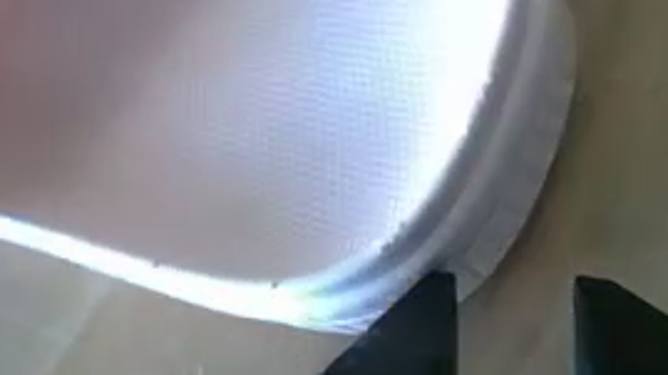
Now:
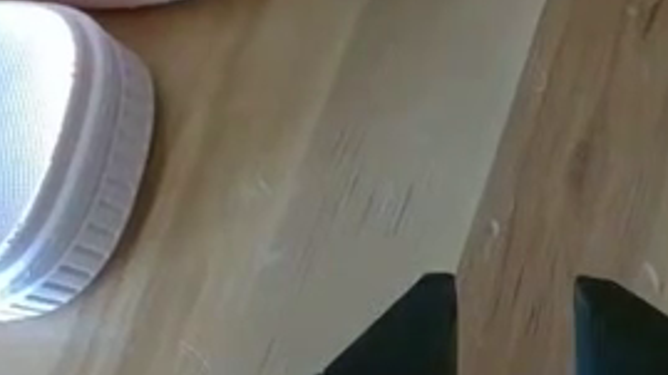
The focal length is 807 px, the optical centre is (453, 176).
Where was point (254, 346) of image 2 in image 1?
out of view
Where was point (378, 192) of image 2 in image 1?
out of view
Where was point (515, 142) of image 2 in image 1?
out of view
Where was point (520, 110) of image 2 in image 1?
out of view
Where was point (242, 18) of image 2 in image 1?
out of view
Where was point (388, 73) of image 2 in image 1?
out of view
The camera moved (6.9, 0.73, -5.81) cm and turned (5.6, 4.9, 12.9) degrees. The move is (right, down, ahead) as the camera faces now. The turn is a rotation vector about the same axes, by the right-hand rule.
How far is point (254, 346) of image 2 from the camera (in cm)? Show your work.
Match in image 1: out of view, so can't triangulate
Depth ~ 16.9 cm
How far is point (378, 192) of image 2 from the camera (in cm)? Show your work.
Match in image 1: out of view, so can't triangulate
Depth ~ 17.1 cm
